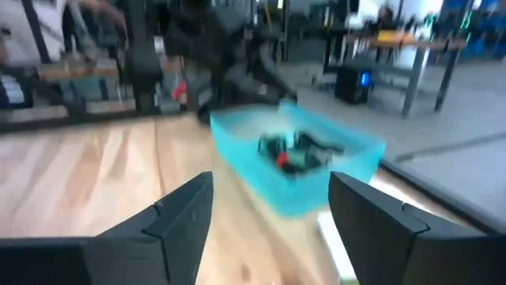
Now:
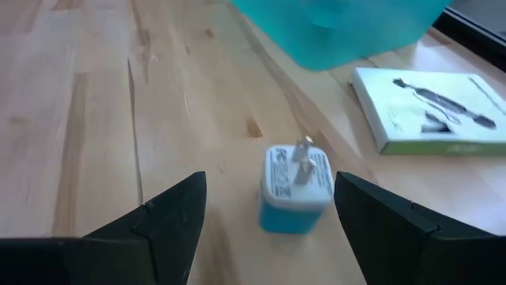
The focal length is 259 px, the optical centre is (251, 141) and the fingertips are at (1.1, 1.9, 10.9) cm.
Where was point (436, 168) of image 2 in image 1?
out of view
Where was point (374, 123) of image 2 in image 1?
[333, 263]
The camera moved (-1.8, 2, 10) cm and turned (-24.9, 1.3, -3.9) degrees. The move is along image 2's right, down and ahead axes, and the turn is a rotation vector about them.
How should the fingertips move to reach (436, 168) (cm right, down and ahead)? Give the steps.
Match in image 1: out of view, so can't triangulate
Depth ≈ 17.3 cm
Right of the camera = (x - centre x) * depth / focal length = (436 - 251) * 17.3 / 259 = 12.4 cm
Down from the camera = (y - centre y) * depth / focal length = (168 - 141) * 17.3 / 259 = 1.8 cm
Offset = (right, down, depth) - fingertips = (12.4, 1.8, 17.3) - (1.1, 1.9, 10.9) = (11.3, -0.1, 6.4) cm
Between the fingers? no
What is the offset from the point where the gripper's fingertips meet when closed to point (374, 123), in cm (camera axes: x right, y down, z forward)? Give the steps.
Match in image 1: (333, 263)
Lens distortion: small
With the camera's turn undone = (333, 263) rotated by (24.9, -1.3, 3.9) degrees = (315, 147)
Shift in x = 315 - 374 = -59 px
Pixels from centre = 315 - 251 = 64 px
Depth = (focal length * move right - pixels from centre * move ahead) / shift = (259 * (-1.8) - 64 * 10) / (-59) = (-466.2 - 640) / (-59) = -1106.2 / (-59) = 18.7 cm
Right of the camera = (x - centre x) * depth / focal length = (374 - 251) * 18.7 / 259 = 8.9 cm
Down from the camera = (y - centre y) * depth / focal length = (123 - 141) * 18.7 / 259 = -1.3 cm
Offset = (right, down, depth) - fingertips = (8.9, -1.3, 18.7) - (1.1, 1.9, 10.9) = (7.8, -3.2, 7.8) cm
Between the fingers? no
